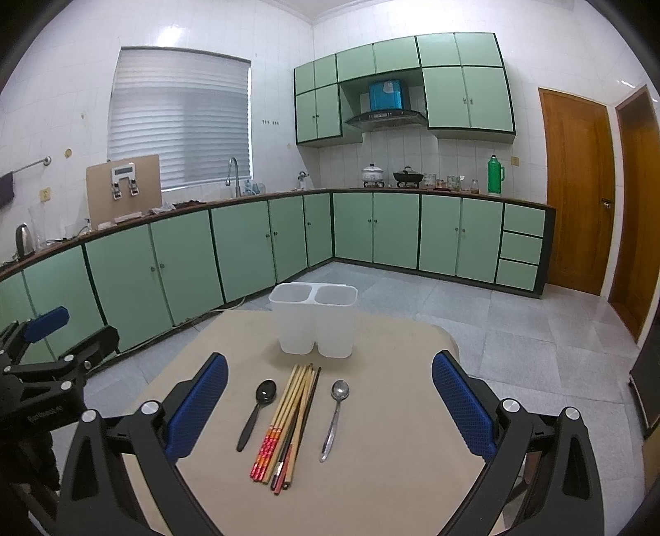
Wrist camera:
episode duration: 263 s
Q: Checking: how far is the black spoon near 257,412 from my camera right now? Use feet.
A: That's 1.1 ft.
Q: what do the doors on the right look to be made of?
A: They look like brown wood.
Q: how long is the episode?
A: 263 s
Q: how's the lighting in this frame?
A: bright and fairly even
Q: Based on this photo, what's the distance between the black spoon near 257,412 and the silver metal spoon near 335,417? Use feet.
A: Best guess: 0.4 ft.
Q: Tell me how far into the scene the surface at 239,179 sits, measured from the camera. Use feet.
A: Around 7.3 ft.
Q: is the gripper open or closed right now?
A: It's open, with the blue-padded fingers spread wide apart.
